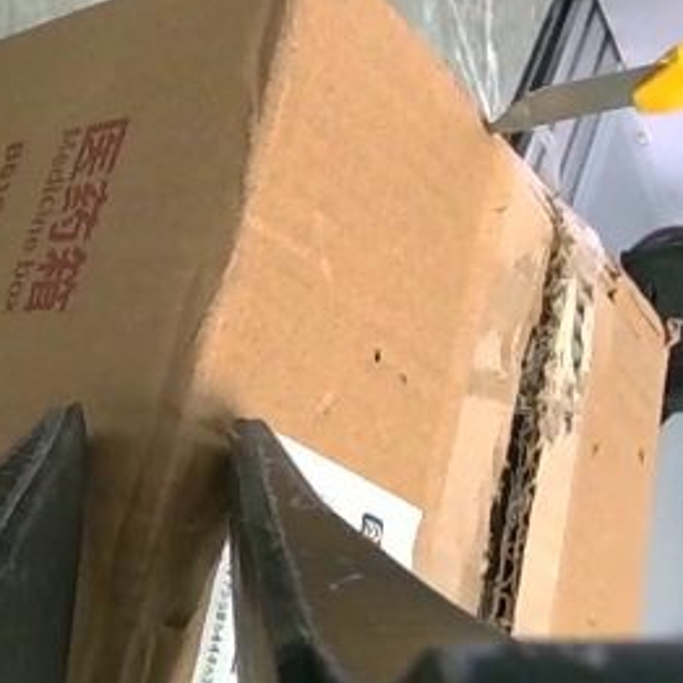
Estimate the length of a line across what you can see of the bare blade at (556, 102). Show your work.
Actual size ≈ 2.6 cm
Edges: (502, 115), (637, 85)
Size in the image = √((637 - 502)² + (115 - 85)²) = 138 px
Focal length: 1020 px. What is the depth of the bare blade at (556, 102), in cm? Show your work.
Distance from the camera = focal length × actual size / size in the image = 1020 × 2.6 / 138 = 19.2 cm
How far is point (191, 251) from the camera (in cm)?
15.7
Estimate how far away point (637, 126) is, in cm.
81.0
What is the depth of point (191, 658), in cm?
14.2
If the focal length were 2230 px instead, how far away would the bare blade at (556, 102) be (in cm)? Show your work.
Distance from the camera = focal length × actual size / size in the image = 2230 × 2.6 / 138 = 42.0 cm
